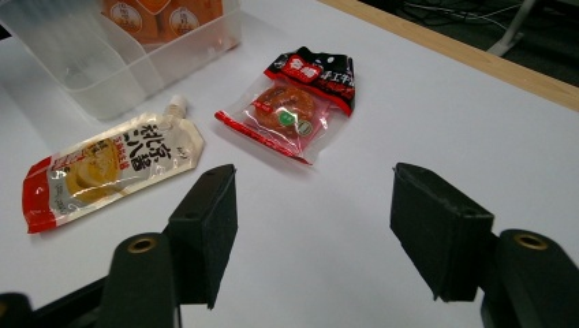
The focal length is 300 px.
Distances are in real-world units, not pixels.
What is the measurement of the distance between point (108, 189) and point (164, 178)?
0.048 metres

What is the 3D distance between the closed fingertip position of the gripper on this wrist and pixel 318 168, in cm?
16.9

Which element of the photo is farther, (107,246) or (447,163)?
(447,163)

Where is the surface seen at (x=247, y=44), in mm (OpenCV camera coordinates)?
(-56, -164, 406)

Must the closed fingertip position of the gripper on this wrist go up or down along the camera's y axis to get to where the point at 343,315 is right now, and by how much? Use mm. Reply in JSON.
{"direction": "down", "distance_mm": 99}

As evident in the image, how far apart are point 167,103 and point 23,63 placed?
0.238 meters

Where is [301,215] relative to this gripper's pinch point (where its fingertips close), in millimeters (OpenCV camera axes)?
(1, 37, 141)

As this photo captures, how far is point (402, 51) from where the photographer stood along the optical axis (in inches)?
15.12

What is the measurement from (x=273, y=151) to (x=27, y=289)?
0.738 feet

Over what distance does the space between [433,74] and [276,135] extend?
8.31 inches

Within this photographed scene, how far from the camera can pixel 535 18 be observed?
1.626 m

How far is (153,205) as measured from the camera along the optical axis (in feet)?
0.867

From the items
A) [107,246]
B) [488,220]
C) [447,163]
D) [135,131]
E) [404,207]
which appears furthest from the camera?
[135,131]

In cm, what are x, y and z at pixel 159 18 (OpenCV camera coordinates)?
(-15.9, -17.9, 36.2)

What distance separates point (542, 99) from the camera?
1.062 feet

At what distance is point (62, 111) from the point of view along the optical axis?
344 millimetres

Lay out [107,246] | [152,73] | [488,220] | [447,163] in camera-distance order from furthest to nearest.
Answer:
[152,73] → [447,163] → [107,246] → [488,220]

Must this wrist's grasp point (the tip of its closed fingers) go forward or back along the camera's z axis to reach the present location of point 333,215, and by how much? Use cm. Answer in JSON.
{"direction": "forward", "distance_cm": 13.9}

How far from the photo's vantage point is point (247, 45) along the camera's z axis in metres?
0.405

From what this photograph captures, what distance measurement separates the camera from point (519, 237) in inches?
2.64

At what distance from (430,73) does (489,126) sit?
95mm

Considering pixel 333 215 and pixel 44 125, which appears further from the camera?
pixel 44 125

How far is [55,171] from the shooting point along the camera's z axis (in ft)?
0.909

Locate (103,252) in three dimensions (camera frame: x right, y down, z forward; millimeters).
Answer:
(-152, 72, 241)

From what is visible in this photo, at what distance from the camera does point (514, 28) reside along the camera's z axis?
137.7 centimetres

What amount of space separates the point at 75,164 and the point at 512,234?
1.089 feet

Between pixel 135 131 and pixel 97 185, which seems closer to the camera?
pixel 97 185
